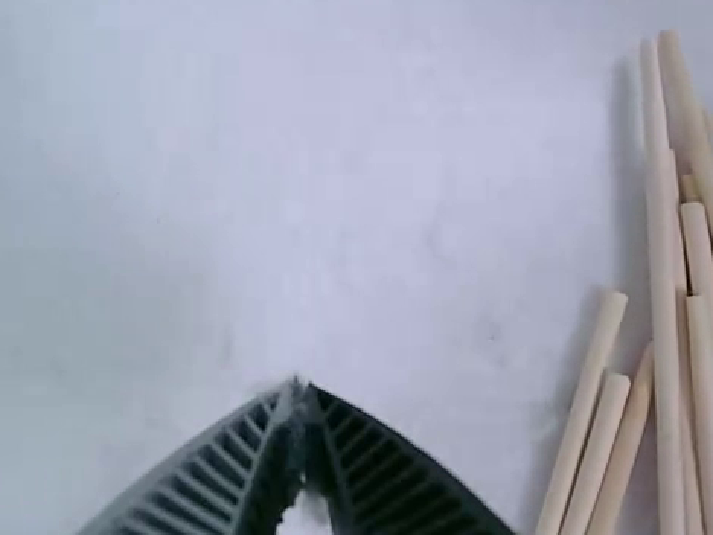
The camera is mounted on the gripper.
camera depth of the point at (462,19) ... 7 inches
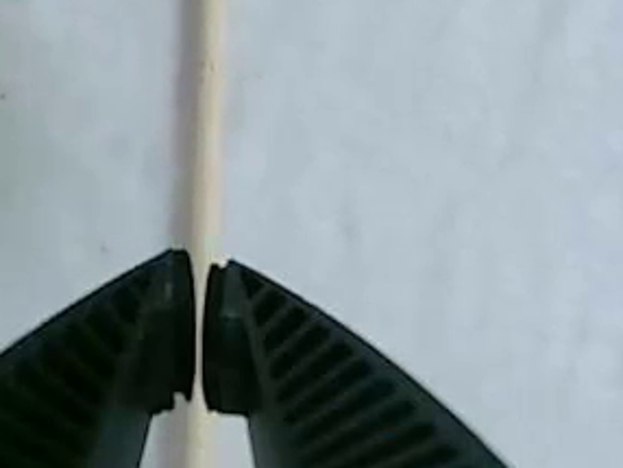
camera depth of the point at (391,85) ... 7 inches
